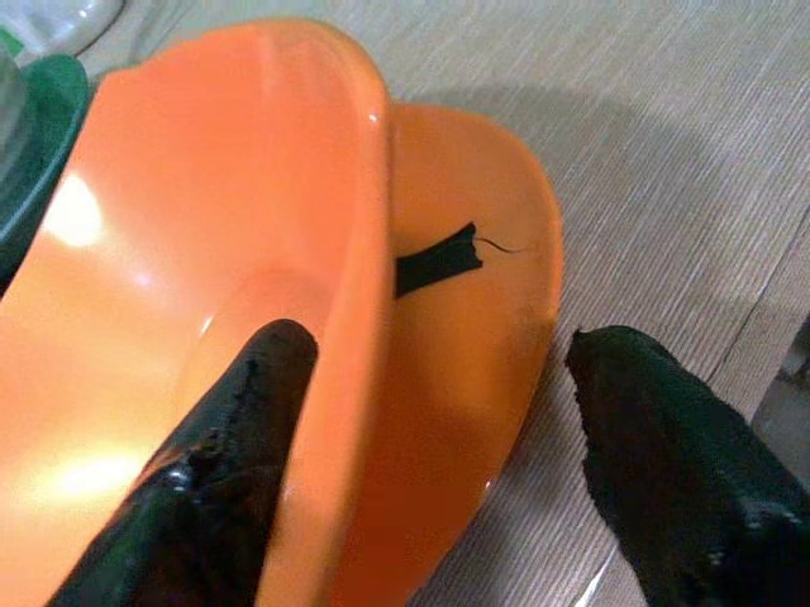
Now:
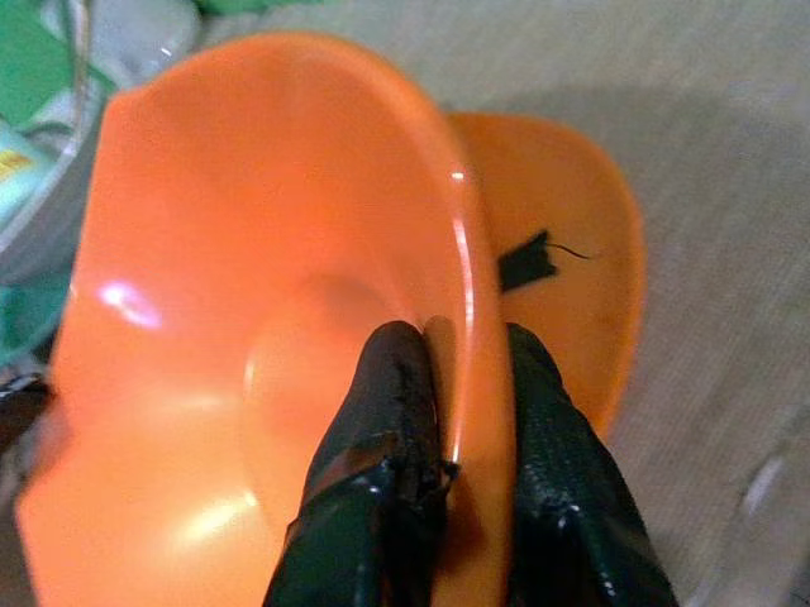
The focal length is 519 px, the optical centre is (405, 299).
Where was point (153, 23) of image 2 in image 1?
out of view
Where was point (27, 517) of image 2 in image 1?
out of view
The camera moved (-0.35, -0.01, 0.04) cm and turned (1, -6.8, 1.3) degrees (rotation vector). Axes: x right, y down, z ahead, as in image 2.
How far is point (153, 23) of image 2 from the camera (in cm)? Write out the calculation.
Same point in image 1: out of view, so can't triangulate
Depth ~ 45.2 cm
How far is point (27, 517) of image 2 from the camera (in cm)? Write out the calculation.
Same point in image 1: out of view, so can't triangulate
Depth ~ 18.1 cm
